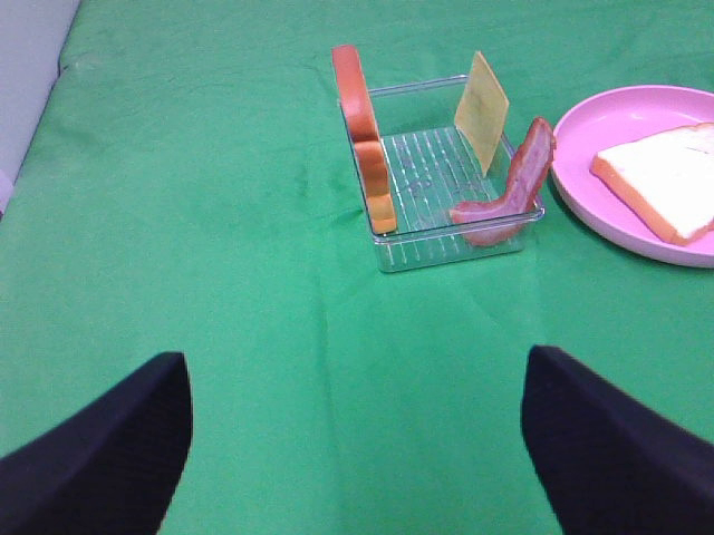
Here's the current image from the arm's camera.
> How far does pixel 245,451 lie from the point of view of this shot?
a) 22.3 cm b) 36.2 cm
b
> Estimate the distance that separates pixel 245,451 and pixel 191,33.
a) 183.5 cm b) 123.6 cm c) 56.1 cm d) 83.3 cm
c
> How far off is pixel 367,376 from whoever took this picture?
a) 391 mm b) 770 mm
a
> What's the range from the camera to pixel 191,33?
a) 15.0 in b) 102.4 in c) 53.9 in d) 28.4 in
d
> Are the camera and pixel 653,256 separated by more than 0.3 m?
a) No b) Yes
b
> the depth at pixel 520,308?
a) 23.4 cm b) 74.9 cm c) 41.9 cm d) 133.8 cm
c
